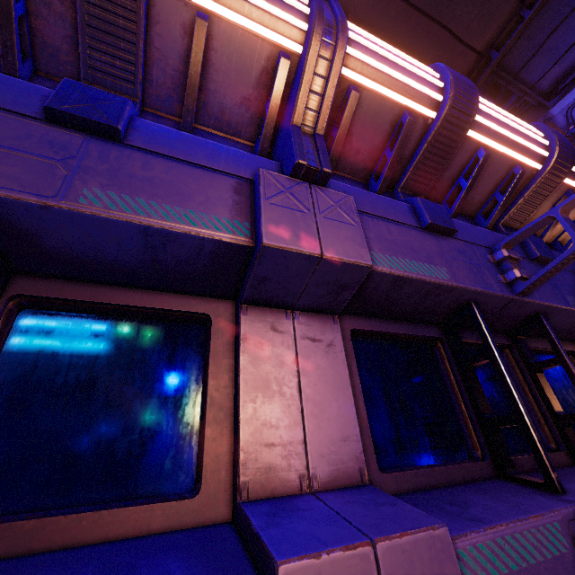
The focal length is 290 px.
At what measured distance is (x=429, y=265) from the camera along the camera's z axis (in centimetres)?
268

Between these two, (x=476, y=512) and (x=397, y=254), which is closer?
(x=476, y=512)

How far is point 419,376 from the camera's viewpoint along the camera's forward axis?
289 cm

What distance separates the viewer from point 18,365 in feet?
5.61

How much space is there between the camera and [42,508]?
1461mm

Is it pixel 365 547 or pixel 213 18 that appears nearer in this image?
pixel 365 547

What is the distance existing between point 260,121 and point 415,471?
3.23 m

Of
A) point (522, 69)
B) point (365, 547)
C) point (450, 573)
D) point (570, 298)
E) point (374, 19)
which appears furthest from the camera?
point (522, 69)

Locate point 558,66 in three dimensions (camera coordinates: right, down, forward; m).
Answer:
(8.44, -6.90, 8.95)

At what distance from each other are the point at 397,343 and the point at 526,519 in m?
1.54

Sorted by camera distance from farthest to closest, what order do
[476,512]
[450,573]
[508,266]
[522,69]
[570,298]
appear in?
[522,69] > [570,298] > [508,266] > [476,512] > [450,573]

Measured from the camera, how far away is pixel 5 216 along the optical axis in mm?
1547

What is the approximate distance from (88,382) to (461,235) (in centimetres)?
369

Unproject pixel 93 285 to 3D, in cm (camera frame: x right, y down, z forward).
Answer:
(-131, -2, 194)

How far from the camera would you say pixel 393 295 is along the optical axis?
2619mm

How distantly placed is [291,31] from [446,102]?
1.68 meters

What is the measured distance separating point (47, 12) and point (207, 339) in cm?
256

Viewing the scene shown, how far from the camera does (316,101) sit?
8.13 ft

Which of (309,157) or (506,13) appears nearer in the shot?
(309,157)

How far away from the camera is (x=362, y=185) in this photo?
10.7 ft

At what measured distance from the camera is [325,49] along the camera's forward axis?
7.78 feet

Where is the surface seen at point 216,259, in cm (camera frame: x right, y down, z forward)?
(-49, -20, 199)

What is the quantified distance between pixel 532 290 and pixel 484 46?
581 cm
